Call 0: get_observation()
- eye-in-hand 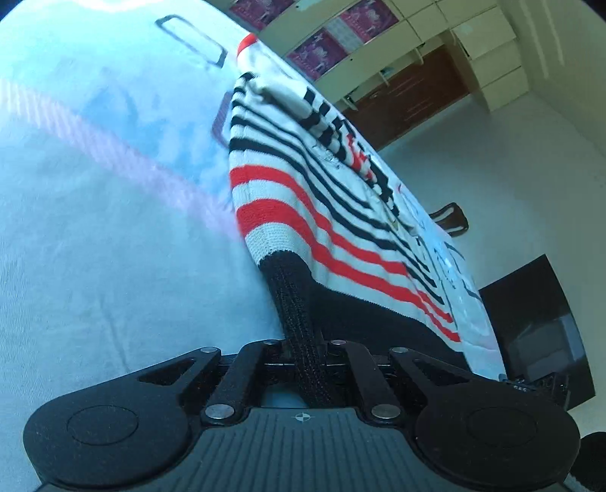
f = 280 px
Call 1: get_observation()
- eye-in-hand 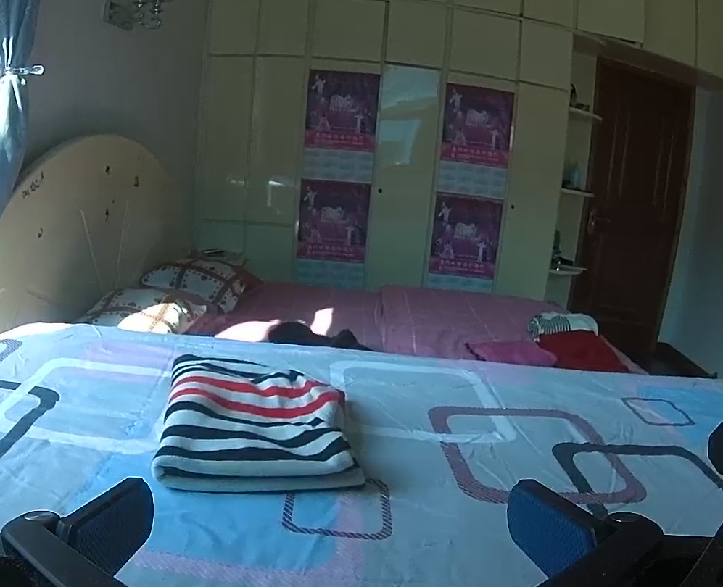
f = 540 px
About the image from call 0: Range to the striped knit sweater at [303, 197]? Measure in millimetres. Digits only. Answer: 185
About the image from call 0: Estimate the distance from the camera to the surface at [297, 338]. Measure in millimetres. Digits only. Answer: 108
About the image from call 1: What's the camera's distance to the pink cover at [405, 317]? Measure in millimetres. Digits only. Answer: 2075
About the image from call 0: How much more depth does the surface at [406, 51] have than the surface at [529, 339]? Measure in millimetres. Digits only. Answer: 587
